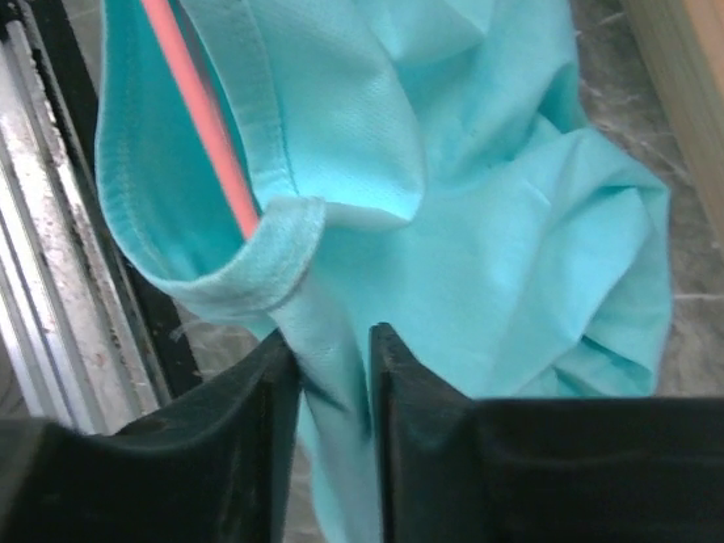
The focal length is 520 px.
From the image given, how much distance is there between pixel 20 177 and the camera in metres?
0.356

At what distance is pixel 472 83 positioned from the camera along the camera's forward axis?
266 millimetres

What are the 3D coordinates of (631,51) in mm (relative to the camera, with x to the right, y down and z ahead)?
(175, -143, 333)

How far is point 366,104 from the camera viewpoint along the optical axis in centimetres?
15.9

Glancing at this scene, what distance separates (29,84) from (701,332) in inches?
19.10

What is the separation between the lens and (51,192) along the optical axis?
0.356 m

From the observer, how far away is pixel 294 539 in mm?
347

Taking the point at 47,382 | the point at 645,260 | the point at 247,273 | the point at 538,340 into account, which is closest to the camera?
the point at 247,273

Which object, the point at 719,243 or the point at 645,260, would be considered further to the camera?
the point at 719,243

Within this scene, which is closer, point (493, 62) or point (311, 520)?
point (493, 62)

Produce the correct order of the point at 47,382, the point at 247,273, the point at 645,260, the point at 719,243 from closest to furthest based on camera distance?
1. the point at 247,273
2. the point at 645,260
3. the point at 719,243
4. the point at 47,382

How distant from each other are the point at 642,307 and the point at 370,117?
23.2 centimetres

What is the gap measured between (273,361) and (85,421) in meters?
0.309

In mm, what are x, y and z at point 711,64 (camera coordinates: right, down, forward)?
(191, -113, 279)

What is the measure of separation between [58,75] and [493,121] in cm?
30.5

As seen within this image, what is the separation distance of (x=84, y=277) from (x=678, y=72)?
404mm

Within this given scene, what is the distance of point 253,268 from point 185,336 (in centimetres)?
26.0

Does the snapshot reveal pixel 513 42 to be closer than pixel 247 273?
No

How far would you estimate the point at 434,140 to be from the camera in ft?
0.872

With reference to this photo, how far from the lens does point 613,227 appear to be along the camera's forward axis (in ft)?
0.906

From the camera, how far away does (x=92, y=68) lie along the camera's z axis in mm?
353

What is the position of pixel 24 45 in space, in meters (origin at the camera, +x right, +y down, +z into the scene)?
(-0.238, -0.160, 0.355)

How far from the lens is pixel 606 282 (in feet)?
0.868
